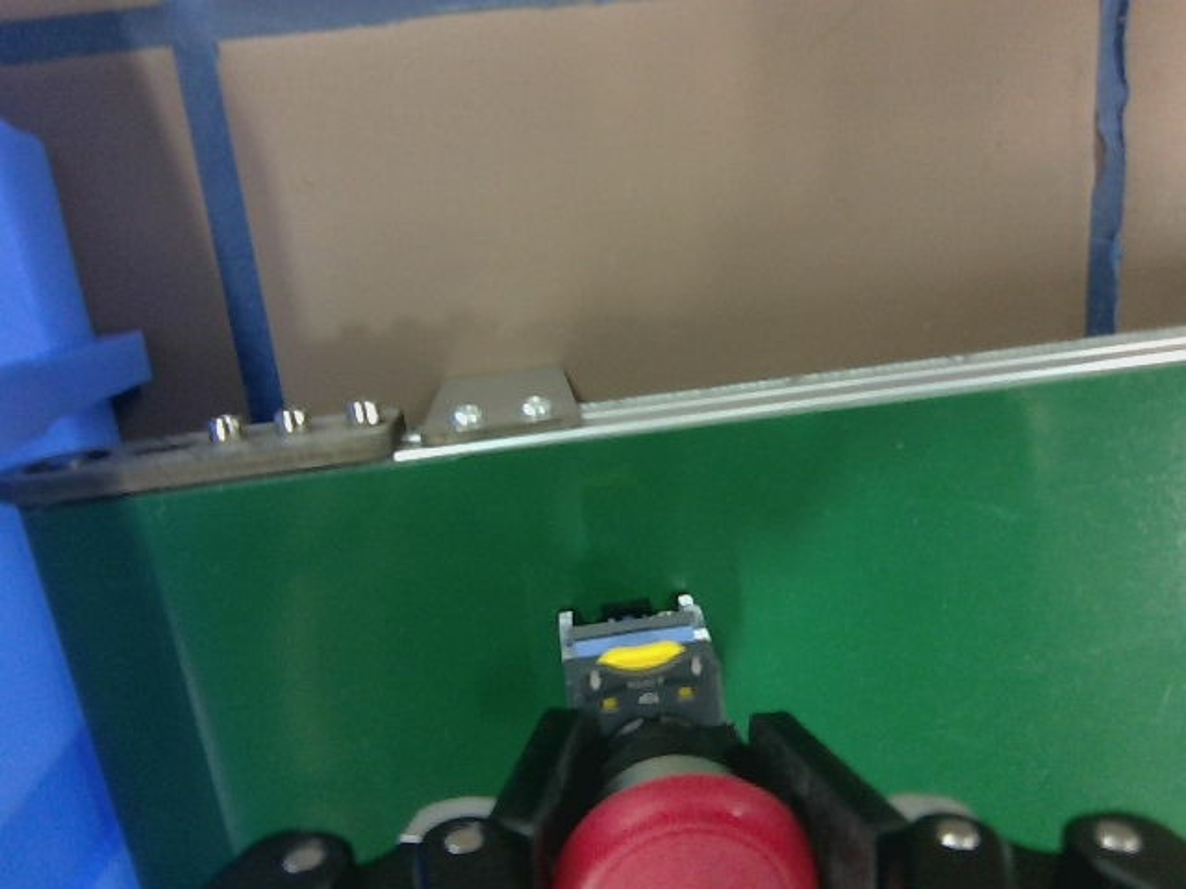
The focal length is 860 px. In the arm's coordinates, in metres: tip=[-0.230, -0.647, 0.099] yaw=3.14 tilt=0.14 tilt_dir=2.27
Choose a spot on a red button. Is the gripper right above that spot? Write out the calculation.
Red button: at (686, 832)
Where the gripper would land: (609, 561)
Gap right in the picture: about -0.004 m
Gap up in the picture: about 0.017 m (measured parallel to the ground, though from here the point appears below the landing spot)
Picture right, in the arm's axes = (cos(yaw), sin(yaw)) = (cos(3.14), sin(3.14)) = (-1.000, 0.002)
Picture up, in the arm's axes = (-sin(yaw), cos(yaw)) = (-0.002, -1.000)
Move = gap right * picture right + gap up * picture up = -0.004 * (-1.000, 0.002) + 0.017 * (-0.002, -1.000) = (0.004, -0.017) m
Goal = tip + move = (-0.230, -0.647) + (0.004, -0.017) = (-0.226, -0.664) m
Distance to move = sqrt(0.004^2 + (-0.017)^2) = 0.017 m
Lined up (within 0.02 m)? 0.017 < 0.02, so yes
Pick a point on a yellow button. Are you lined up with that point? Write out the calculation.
Yellow button: at (636, 658)
Where the gripper would land: (609, 561)
Gap right in the picture: about -0.005 m (measured parallel to the ground, though from here the point appears right of the landing spot)
Gap up in the picture: about 0.019 m (measured parallel to the ground, though from here the point appears below the landing spot)
Picture right, in the arm's axes = (cos(yaw), sin(yaw)) = (cos(3.14), sin(3.14)) = (-1.000, 0.002)
Picture up, in the arm's axes = (-sin(yaw), cos(yaw)) = (-0.002, -1.000)
Move = gap right * picture right + gap up * picture up = -0.005 * (-1.000, 0.002) + 0.019 * (-0.002, -1.000) = (0.005, -0.019) m
Goal = tip + move = (-0.230, -0.647) + (0.005, -0.019) = (-0.225, -0.666) m
Distance to move = sqrt(0.005^2 + (-0.019)^2) = 0.01965 m
Lined up (within 0.02 m)? 0.01965 < 0.02, so yes
